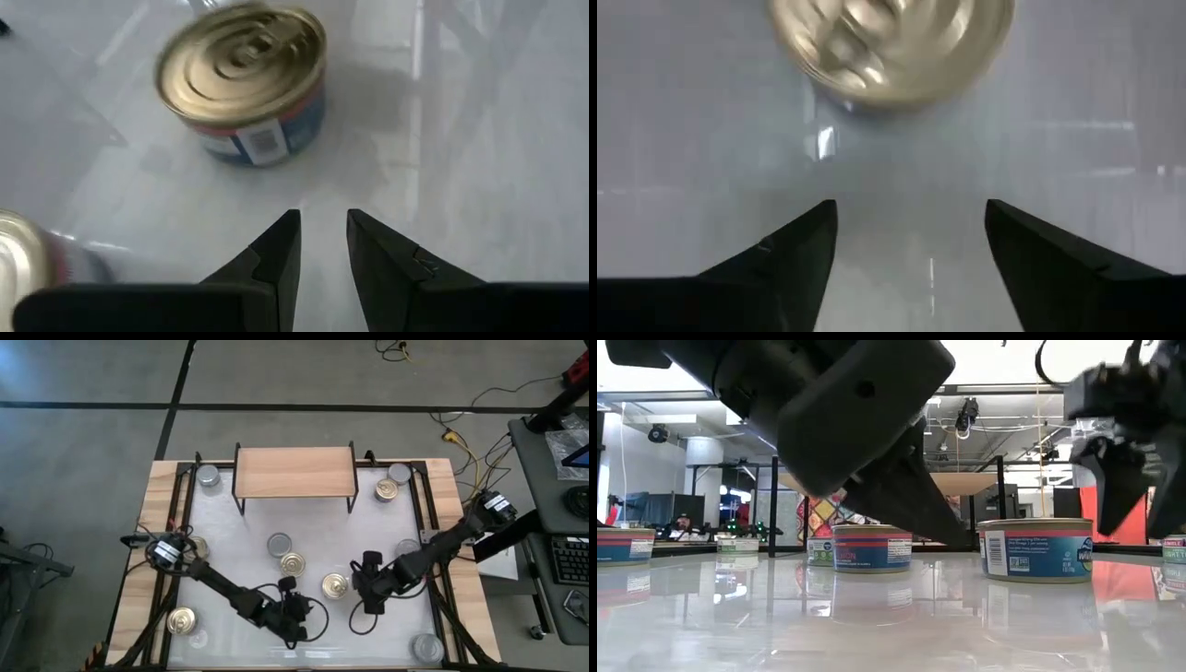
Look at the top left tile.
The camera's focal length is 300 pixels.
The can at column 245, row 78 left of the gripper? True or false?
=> true
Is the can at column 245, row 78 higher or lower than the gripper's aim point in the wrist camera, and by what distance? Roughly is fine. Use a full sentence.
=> For the arm to point straight at the can at column 245, row 78, its up/down shift in the gripper's own frame is 5 cm up.
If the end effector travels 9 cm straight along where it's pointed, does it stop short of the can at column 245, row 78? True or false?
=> false
